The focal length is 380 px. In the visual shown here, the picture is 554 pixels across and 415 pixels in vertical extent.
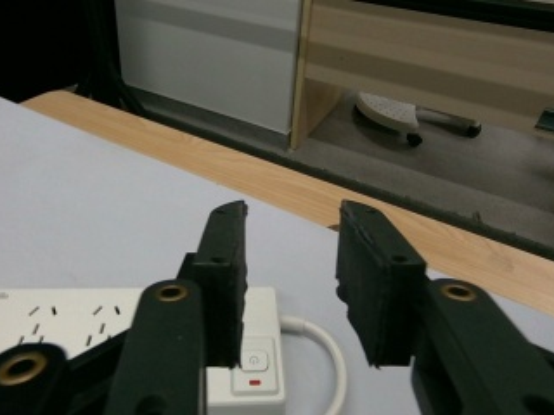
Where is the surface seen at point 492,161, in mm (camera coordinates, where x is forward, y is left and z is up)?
(1687, -945, 202)

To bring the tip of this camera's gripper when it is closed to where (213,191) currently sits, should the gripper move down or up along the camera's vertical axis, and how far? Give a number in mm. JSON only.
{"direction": "up", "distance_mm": 24}

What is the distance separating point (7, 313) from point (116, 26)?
1765 millimetres

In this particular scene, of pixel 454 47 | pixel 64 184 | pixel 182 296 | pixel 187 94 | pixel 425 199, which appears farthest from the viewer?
pixel 187 94

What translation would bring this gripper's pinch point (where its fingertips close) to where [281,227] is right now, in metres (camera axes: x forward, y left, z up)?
(0.258, 0.000, -0.013)

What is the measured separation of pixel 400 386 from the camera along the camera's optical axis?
25.8 cm

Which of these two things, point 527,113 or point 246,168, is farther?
point 527,113

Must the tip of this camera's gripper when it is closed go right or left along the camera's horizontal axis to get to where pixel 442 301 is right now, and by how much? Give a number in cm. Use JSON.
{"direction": "right", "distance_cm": 2.5}

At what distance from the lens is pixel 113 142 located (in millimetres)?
504

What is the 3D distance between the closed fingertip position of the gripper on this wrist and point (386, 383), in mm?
199

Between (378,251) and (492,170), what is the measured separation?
180.6cm

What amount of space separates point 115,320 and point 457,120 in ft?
6.630

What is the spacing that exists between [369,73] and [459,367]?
143.2 centimetres

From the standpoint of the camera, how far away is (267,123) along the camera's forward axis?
1.609m

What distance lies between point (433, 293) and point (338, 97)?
6.513 ft

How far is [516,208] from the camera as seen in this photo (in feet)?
4.743

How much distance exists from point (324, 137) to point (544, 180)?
3.049 ft

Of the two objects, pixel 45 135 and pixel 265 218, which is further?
pixel 45 135

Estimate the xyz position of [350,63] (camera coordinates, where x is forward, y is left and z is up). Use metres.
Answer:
(1.368, -0.264, 0.522)

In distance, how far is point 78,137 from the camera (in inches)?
18.62

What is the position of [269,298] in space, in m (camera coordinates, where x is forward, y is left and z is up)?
(0.276, 0.006, -0.067)

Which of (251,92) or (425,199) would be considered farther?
(251,92)

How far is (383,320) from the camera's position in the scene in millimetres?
76

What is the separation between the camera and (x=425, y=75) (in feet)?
4.202

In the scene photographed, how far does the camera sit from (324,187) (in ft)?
1.511

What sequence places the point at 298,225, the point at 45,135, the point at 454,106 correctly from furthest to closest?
the point at 454,106 → the point at 45,135 → the point at 298,225

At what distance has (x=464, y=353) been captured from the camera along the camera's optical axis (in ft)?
0.182
